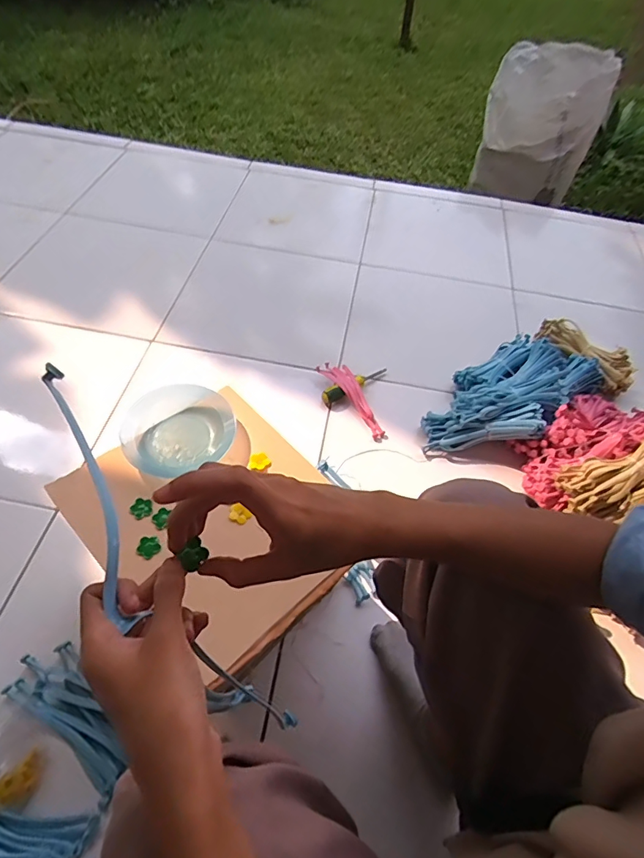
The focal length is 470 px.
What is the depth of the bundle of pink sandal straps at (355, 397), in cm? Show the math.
Opposite edges: (379, 370), (379, 442)
Real size ≈ 14.1 cm
Size in the image = 442 - 370 = 72 px
Depth = focal length × real size / size in the image = 470 × 14.1 / 72 = 92.0 cm
